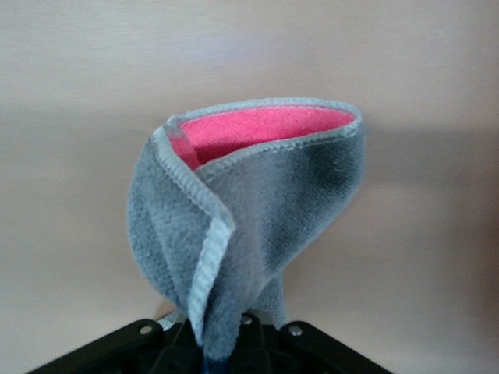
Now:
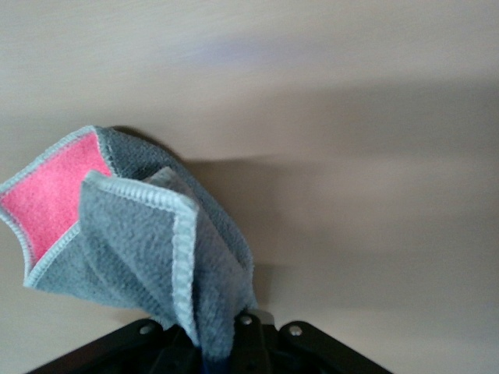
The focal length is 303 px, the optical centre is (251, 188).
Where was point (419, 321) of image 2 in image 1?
[362, 303]
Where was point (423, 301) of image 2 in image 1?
[367, 286]
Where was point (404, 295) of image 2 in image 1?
[352, 280]
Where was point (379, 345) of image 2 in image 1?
[328, 325]
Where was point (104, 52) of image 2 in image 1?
[114, 39]
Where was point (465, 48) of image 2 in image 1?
[411, 81]
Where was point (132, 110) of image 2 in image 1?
[132, 94]
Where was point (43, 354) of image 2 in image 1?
out of view
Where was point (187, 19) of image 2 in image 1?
[195, 22]
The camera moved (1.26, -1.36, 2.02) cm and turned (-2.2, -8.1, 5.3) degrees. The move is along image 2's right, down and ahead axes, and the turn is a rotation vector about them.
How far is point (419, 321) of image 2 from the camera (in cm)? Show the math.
In image 1: (362, 303)
Lens distortion: small
Corrected for the turn = (362, 303) rotated by (2.2, 8.1, -5.3) degrees = (422, 284)
Shift in y = 284 - 321 = -37 px
Pixels from centre = 284 - 188 = 96 px
Depth = (focal length · move down - pixels from centre · move ahead) / shift = (303 · (-1.36) - 96 · 2.02) / (-37) = (-412.08 - 193.92) / (-37) = -606 / (-37) = 16.4 cm
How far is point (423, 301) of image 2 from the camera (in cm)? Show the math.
In image 1: (367, 286)
Lens distortion: small
Corrected for the turn = (367, 286) rotated by (2.2, 8.1, -5.3) degrees = (426, 266)
Shift in y = 266 - 301 = -35 px
Pixels from centre = 266 - 188 = 78 px
Depth = (focal length · move down - pixels from centre · move ahead) / shift = (303 · (-1.36) - 78 · 2.02) / (-35) = (-412.08 - 157.56) / (-35) = -569.64 / (-35) = 16.3 cm
